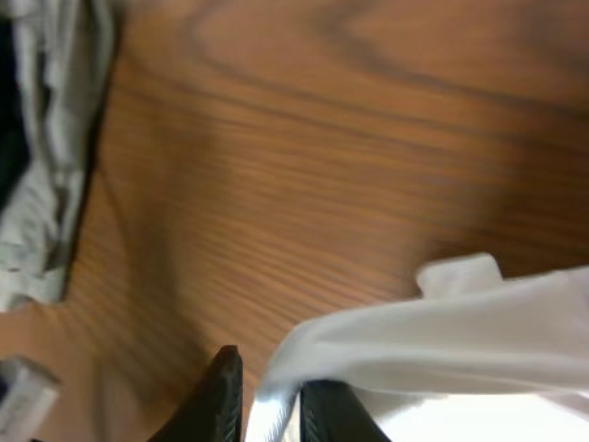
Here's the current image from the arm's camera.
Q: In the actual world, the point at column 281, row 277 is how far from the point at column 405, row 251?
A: 0.070 meters
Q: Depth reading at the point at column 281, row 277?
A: 0.231 meters
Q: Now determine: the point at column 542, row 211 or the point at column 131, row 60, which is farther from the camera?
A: the point at column 131, row 60
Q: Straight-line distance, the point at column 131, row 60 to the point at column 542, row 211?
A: 0.287 meters
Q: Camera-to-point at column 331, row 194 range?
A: 0.216 meters
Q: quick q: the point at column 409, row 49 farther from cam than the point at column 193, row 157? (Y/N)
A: N
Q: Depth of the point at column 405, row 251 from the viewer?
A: 0.194 meters
